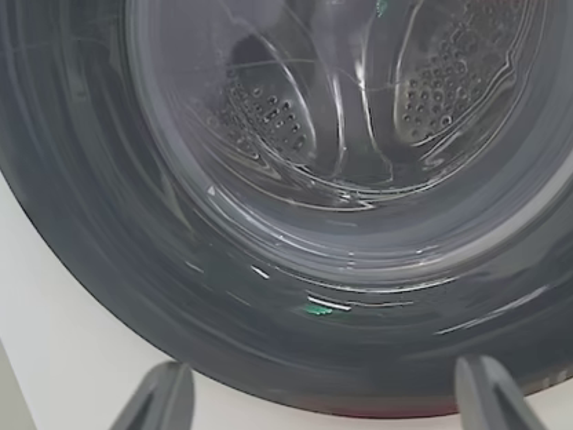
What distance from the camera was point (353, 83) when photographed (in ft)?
1.58

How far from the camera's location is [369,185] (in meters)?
0.51

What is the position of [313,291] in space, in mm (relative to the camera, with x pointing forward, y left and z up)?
(482, -20, -56)

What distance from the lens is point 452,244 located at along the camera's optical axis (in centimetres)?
48.9

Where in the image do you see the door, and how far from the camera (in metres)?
[397,95], 0.481 metres

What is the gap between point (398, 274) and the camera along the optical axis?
1.614 feet

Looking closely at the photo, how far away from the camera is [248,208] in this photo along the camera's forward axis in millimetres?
503

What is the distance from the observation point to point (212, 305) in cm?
47.9

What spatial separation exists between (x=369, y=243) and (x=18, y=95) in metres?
0.26

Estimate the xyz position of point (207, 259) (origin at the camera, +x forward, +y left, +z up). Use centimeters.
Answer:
(47.6, 5.4, -3.3)

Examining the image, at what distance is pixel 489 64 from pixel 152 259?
0.26 m

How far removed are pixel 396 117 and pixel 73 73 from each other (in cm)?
21.8

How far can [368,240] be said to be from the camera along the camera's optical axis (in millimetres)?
503

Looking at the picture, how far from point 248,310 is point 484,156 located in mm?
200

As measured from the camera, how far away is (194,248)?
47.4 centimetres
